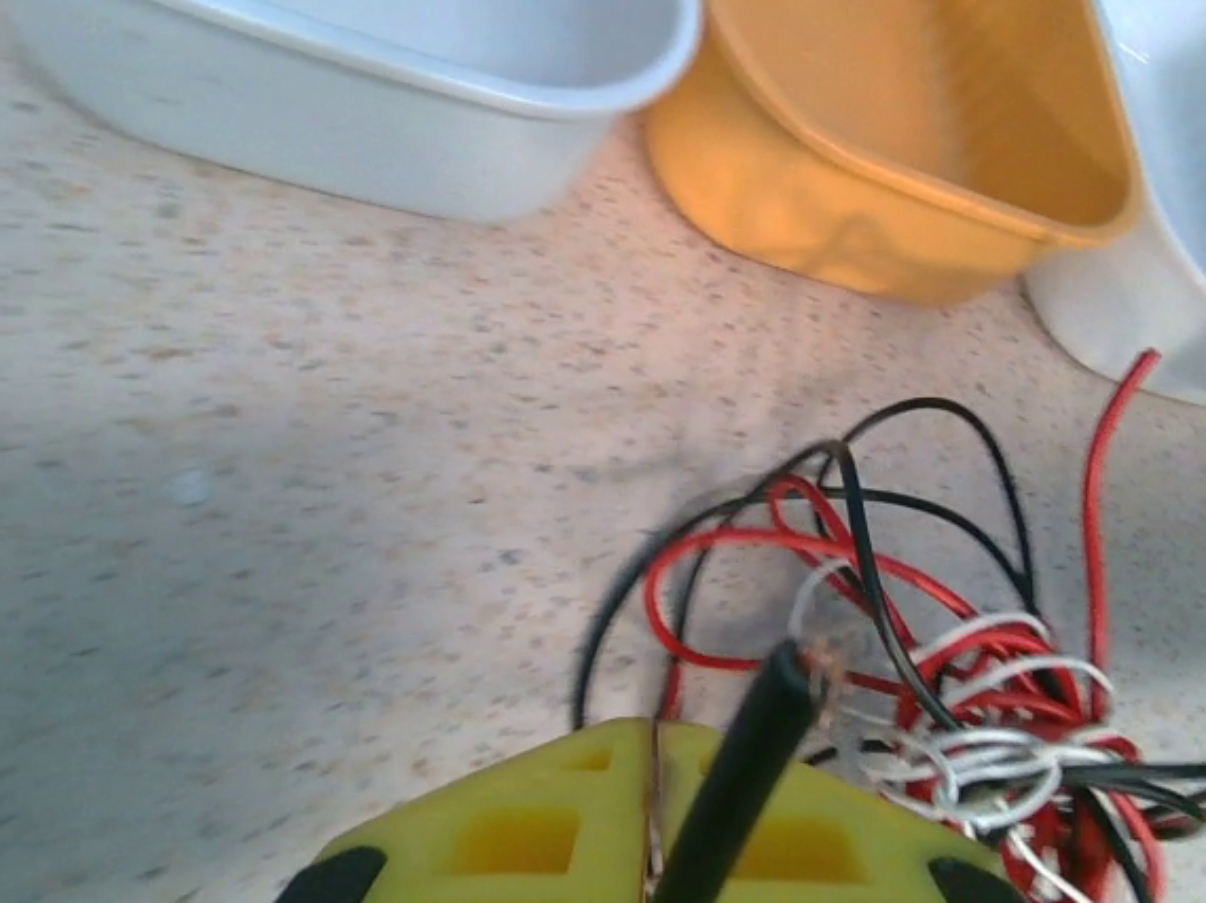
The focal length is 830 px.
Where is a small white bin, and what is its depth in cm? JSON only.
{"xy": [434, 85], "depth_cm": 16.6}
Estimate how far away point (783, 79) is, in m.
0.309
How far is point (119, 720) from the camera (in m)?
0.158
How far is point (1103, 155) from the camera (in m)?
0.275
